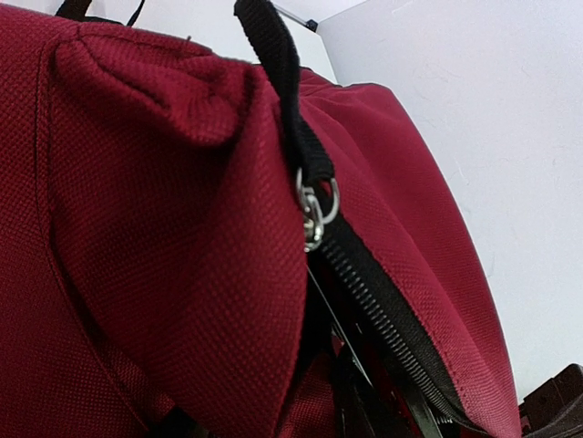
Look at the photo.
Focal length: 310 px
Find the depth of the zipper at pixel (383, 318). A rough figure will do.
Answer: 6 centimetres
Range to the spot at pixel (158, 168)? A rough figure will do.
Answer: 6 centimetres
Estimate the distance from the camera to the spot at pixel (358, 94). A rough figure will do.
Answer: 16 centimetres
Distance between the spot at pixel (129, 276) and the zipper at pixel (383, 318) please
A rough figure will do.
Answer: 6 centimetres
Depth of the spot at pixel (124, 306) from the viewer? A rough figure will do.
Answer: 6 centimetres
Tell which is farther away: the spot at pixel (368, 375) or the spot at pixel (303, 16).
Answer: the spot at pixel (303, 16)
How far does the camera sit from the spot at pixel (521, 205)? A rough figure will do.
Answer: 47 centimetres
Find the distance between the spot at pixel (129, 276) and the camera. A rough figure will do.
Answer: 6 centimetres
